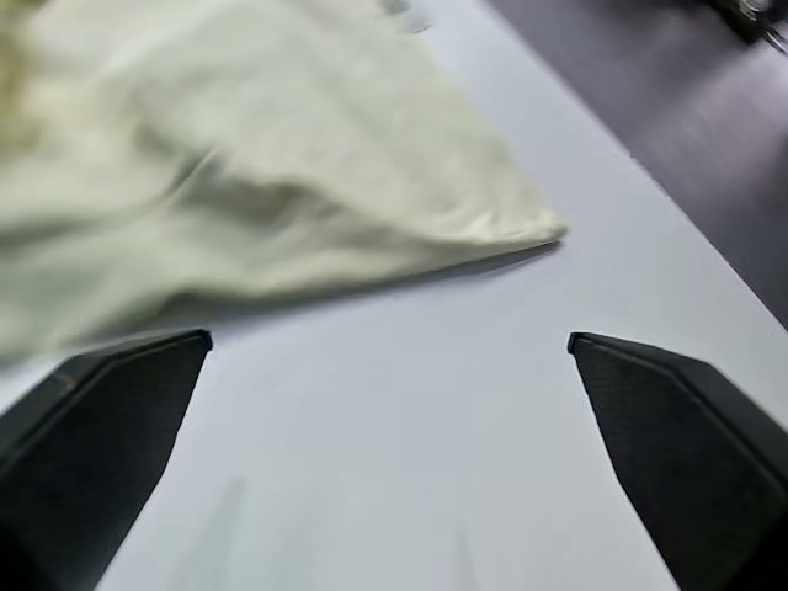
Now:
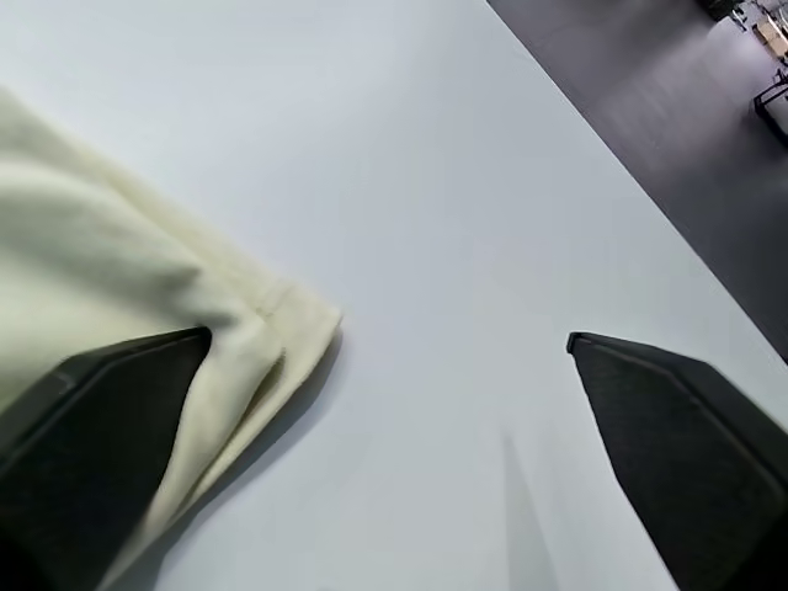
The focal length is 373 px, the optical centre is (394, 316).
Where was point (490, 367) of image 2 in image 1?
[537, 205]
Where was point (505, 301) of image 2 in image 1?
[544, 184]
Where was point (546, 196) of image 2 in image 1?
[567, 147]
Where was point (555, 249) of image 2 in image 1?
[572, 170]
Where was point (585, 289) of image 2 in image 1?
[588, 191]
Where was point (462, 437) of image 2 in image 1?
[524, 223]
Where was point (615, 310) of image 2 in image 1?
[606, 204]
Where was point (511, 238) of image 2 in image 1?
[547, 161]
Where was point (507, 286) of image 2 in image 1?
[545, 179]
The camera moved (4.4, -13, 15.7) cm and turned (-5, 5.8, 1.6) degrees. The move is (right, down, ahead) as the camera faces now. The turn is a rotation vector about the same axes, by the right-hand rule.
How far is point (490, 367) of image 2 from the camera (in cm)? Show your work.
Same point in image 1: (537, 205)
Lens distortion: small
With the camera's turn undone = (537, 205) rotated by (5, -5.8, -1.6) degrees = (495, 169)
Disparity in y = 169 - 367 = -198 px
Pixels from centre = 169 - 316 = -147 px
Depth = (focal length · move down - pixels from centre · move ahead) / disparity = (373 · (-13) - (-147) · 15.7) / (-198) = (-4849 - (-2307.9)) / (-198) = -2541.1 / (-198) = 12.8 cm
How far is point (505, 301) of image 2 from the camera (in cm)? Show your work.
Same point in image 1: (544, 184)
Lens distortion: small
With the camera's turn undone = (544, 184) rotated by (5, -5.8, -1.6) degrees = (502, 148)
Disparity in y = 148 - 301 = -153 px
Pixels from centre = 148 - 316 = -168 px
Depth = (focal length · move down - pixels from centre · move ahead) / disparity = (373 · (-13) - (-168) · 15.7) / (-153) = (-4849 - (-2637.6)) / (-153) = -2211.4 / (-153) = 14.5 cm
